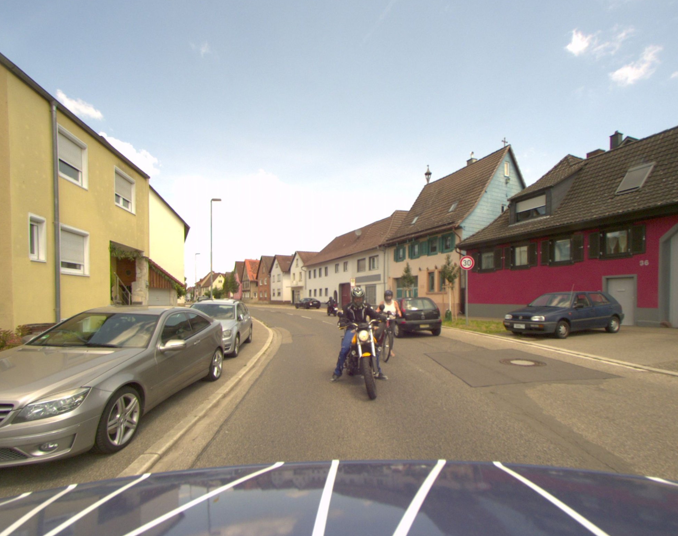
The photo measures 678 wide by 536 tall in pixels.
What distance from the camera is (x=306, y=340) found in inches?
471

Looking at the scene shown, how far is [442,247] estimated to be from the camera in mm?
22562

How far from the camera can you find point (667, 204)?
440 inches

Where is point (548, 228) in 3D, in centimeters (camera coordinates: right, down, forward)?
(958, -174, 1479)

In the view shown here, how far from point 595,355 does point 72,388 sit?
32.8 ft

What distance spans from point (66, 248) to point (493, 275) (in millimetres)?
19144

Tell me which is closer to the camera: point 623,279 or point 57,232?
point 57,232

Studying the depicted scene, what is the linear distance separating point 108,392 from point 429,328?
329 inches

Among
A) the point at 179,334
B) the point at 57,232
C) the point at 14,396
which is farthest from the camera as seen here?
the point at 57,232

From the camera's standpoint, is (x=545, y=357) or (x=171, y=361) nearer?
(x=171, y=361)

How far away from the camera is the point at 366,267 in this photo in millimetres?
32124

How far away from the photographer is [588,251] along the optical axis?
13.9 m

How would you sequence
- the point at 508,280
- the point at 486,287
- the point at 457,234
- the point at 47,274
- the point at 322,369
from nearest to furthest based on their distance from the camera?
the point at 322,369
the point at 47,274
the point at 508,280
the point at 486,287
the point at 457,234

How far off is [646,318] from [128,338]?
649 inches

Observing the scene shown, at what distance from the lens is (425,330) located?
9708 mm

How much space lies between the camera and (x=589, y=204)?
14610mm

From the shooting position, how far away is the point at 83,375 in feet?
10.1

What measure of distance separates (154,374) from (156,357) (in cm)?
20

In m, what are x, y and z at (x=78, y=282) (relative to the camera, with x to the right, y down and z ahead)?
(-7.93, 0.48, 9.49)

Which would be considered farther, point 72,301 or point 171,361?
point 72,301

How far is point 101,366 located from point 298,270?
47845 mm

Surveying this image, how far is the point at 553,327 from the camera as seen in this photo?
924cm

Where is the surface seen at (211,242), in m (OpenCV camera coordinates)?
(-8.57, -1.66, 21.38)
